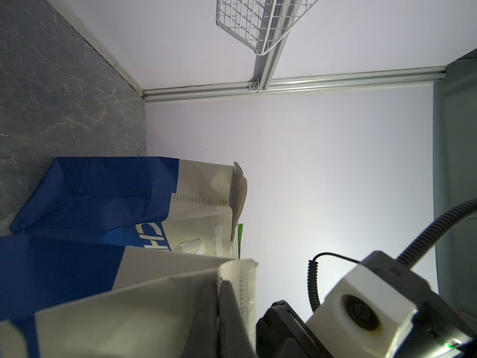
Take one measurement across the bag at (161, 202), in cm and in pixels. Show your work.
Physical size: about 27.6 cm
Opposite edges: (36, 189), (241, 211)
Apparent size = sqrt((241 - 36)^2 + (211 - 189)^2) = 206 px
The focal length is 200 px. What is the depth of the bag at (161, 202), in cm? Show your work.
Depth = focal length * physical size / apparent size = 200 * 27.6 / 206 = 26.8 cm
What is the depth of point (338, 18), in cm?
41.9
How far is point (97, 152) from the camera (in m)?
0.408
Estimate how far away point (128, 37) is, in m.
0.453
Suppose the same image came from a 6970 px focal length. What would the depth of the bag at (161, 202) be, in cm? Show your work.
Depth = focal length * physical size / apparent size = 6970 * 27.6 / 206 = 933.8 cm
